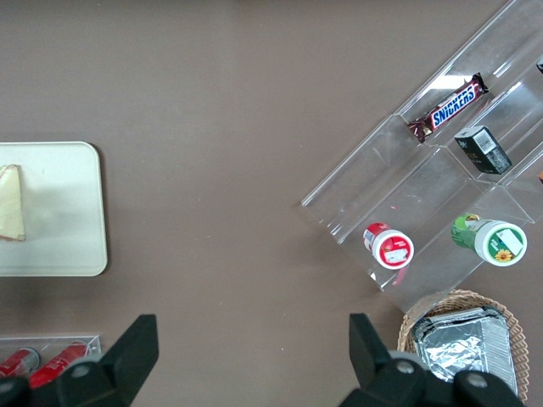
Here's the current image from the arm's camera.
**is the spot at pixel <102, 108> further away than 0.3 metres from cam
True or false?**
true

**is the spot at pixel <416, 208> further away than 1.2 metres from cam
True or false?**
false

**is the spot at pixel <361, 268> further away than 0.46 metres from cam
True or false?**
true

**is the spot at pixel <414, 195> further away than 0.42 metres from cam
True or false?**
true

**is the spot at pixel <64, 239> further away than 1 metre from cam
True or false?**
false

